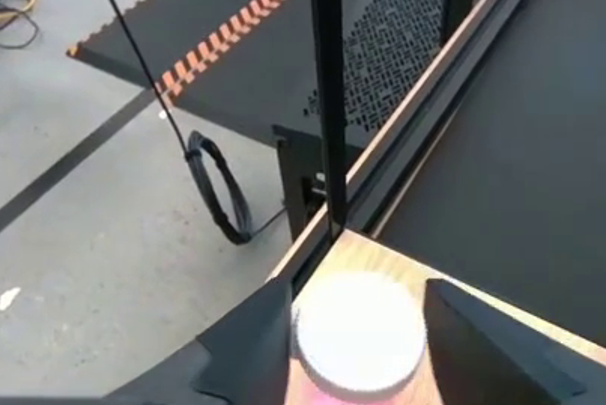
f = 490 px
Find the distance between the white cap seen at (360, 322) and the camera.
around 9.5 cm
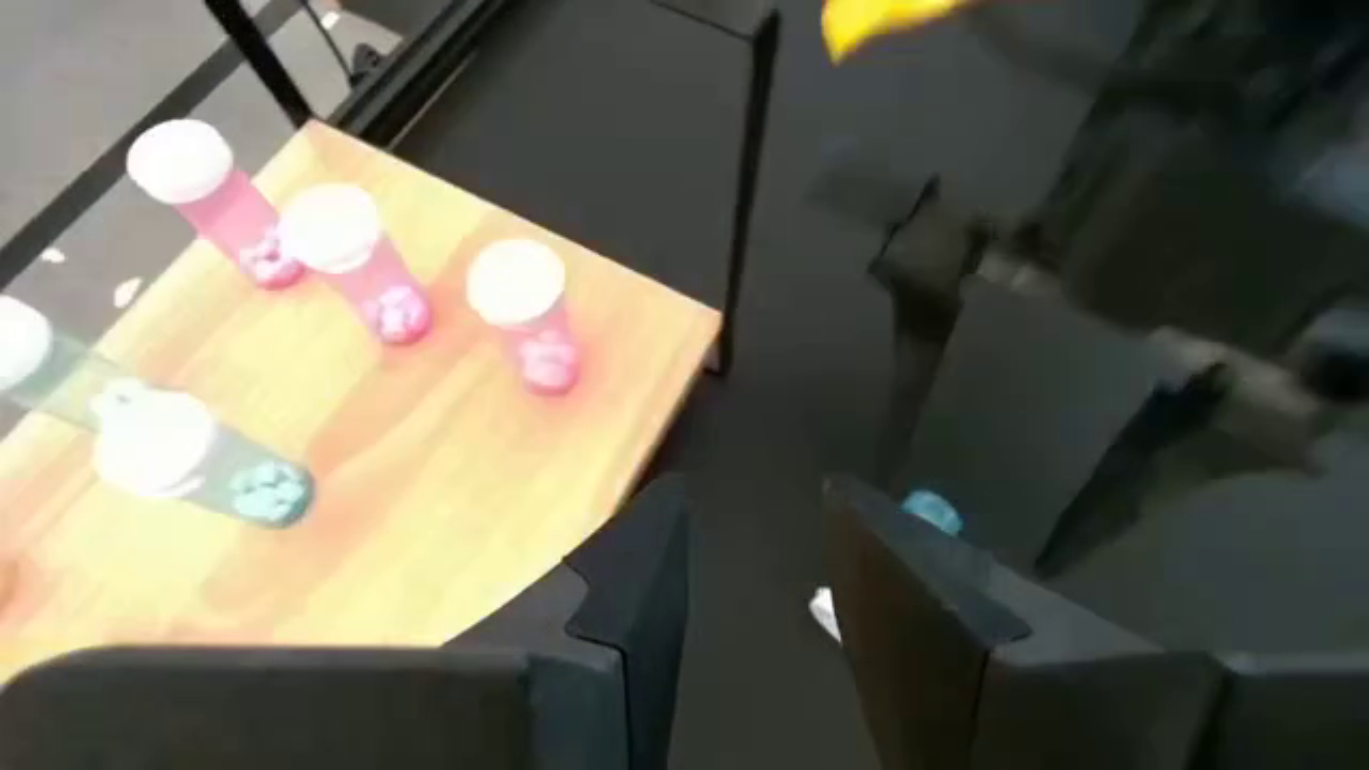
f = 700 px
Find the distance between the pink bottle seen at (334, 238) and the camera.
around 19.5 cm
